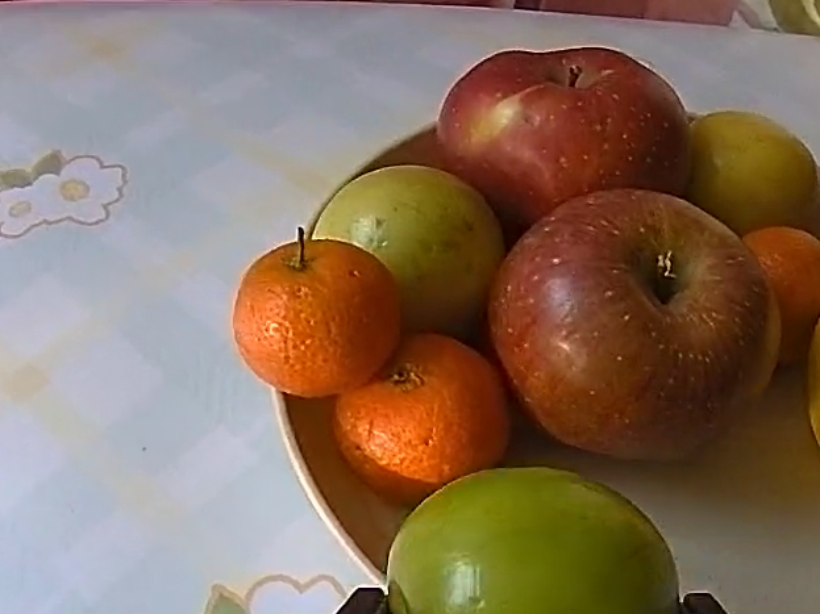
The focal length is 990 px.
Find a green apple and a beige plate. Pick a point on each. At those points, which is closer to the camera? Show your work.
Green apple: pixel (529, 584), depth ≈ 13.0 cm
Beige plate: pixel (807, 560), depth ≈ 23.9 cm
Depths: 13.0 < 23.9
Closer to the camera: green apple
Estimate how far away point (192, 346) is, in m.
0.252
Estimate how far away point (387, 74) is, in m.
0.340
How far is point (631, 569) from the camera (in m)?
0.136
